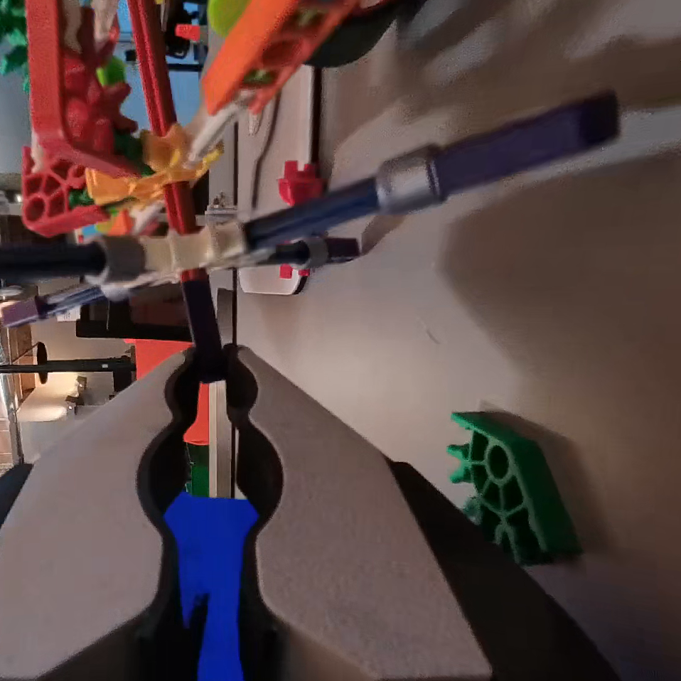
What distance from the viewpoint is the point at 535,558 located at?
11.1 cm

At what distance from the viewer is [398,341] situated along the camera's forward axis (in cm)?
17.4

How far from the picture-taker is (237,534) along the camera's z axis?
253mm

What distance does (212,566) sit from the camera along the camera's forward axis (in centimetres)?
22.9

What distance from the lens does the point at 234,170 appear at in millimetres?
443

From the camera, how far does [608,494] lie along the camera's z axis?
0.102 meters

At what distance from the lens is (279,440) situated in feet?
0.322

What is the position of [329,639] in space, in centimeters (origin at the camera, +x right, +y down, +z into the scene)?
(-0.2, 3.5, 6.4)

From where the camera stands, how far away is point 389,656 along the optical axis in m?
0.064

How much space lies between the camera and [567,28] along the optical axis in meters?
0.116
